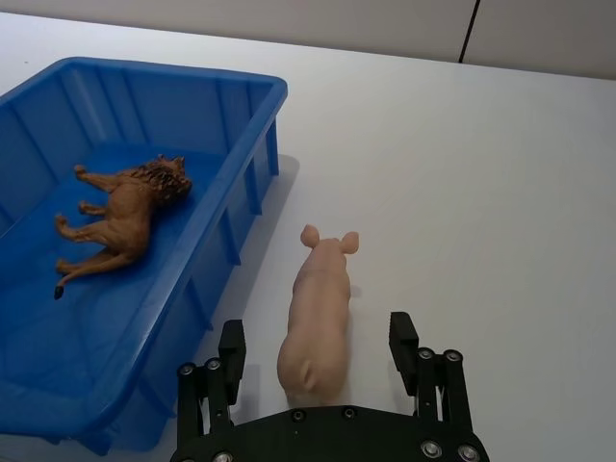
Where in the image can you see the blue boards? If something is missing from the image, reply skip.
skip
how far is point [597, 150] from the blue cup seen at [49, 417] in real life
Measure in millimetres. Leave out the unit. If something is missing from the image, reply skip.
skip
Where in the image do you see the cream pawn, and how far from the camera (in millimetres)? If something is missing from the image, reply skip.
skip
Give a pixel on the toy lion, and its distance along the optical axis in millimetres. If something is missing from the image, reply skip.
[125, 207], 235 millimetres
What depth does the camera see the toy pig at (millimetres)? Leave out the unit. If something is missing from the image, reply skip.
166
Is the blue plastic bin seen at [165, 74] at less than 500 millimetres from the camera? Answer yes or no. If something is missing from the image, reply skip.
Yes.
